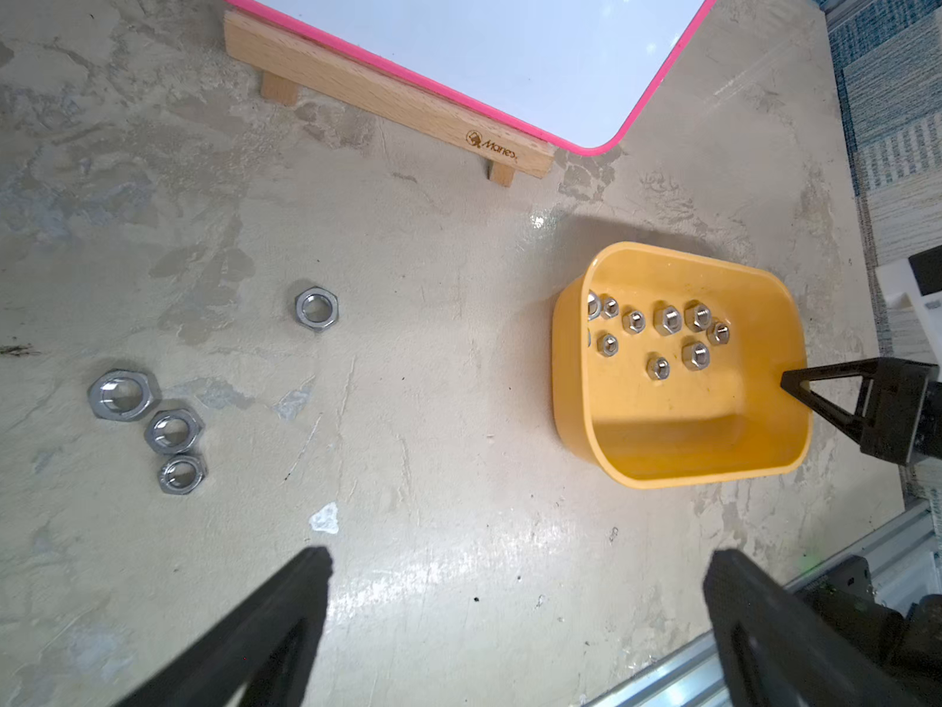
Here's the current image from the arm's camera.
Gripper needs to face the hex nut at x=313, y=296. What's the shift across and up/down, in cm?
left by 12.9 cm, then up by 0.3 cm
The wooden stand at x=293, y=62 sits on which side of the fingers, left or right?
left
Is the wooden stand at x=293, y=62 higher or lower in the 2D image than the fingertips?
higher
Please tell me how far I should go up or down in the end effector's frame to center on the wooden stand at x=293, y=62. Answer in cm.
up by 11.8 cm
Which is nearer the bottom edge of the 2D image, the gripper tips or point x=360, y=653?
point x=360, y=653
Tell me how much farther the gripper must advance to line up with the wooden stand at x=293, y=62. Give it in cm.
18.6 cm
